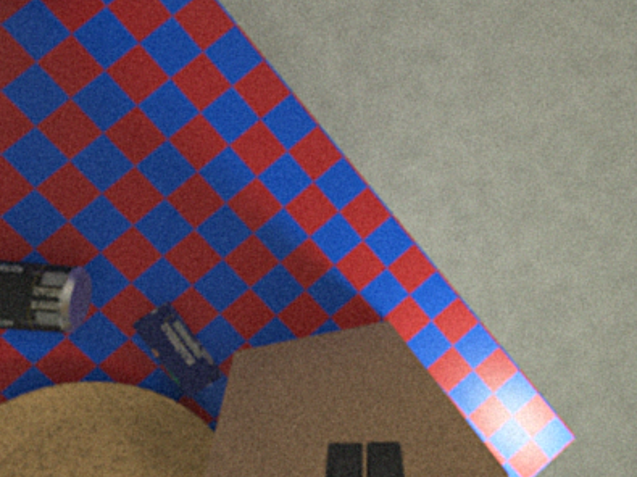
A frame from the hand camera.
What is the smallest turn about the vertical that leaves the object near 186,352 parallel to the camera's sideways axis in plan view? Approximately 58°.
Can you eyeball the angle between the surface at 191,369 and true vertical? Approximately 90°.
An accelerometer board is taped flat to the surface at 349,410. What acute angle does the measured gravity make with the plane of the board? Approximately 0°.
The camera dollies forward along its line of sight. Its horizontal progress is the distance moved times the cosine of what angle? Approximately 81°.
